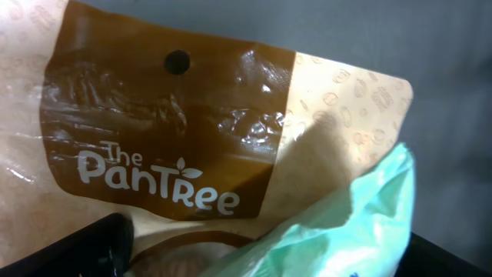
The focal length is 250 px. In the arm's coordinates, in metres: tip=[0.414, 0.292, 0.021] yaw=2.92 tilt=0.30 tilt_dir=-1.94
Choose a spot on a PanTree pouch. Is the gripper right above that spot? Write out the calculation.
PanTree pouch: at (195, 131)
Going straight down, the gripper lands at: (244, 227)
Error right in the picture ≈ -0.017 m
Error up in the picture ≈ 0.037 m
Picture right, in the arm's axes = (cos(yaw), sin(yaw)) = (cos(2.92), sin(2.92)) = (-0.976, 0.220)
Picture up, in the arm's axes = (-sin(yaw), cos(yaw)) = (-0.220, -0.976)
Move = error right × picture right + error up × picture up = -0.017 × (-0.976, 0.220) + 0.037 × (-0.220, -0.976) = (0.008, -0.040) m
Goal = tip + move = (0.414, 0.292) + (0.008, -0.040) = (0.422, 0.252) m
Distance to move = √(0.008² + (-0.040)²) = 0.041 m
Lined up (within 0.02 m)? 0.041 ≥ 0.02, so no
